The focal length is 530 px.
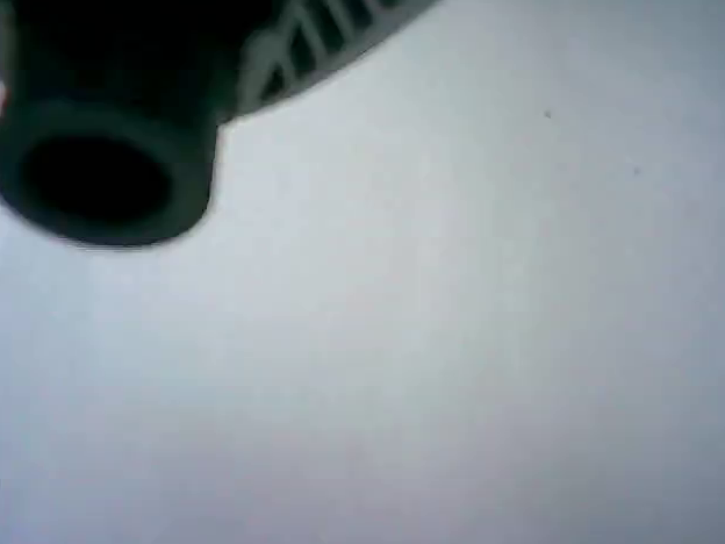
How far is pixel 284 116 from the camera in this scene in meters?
0.197

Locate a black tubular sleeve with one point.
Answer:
[103, 170]

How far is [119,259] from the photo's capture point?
21.3 cm

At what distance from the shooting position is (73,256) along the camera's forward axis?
21.3 centimetres

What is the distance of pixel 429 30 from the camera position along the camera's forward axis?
0.189m

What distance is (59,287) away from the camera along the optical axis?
0.217 metres

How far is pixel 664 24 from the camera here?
0.613 feet
